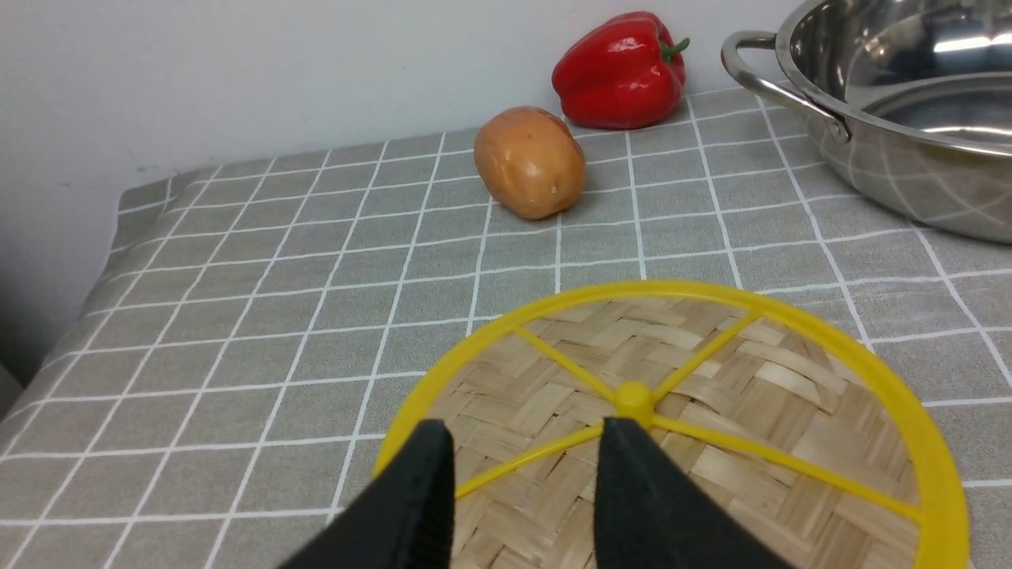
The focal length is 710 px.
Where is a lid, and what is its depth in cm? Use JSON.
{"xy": [711, 411], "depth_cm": 28.7}
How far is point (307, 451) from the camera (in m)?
0.32
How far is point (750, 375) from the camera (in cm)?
29.8
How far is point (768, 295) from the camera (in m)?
0.35
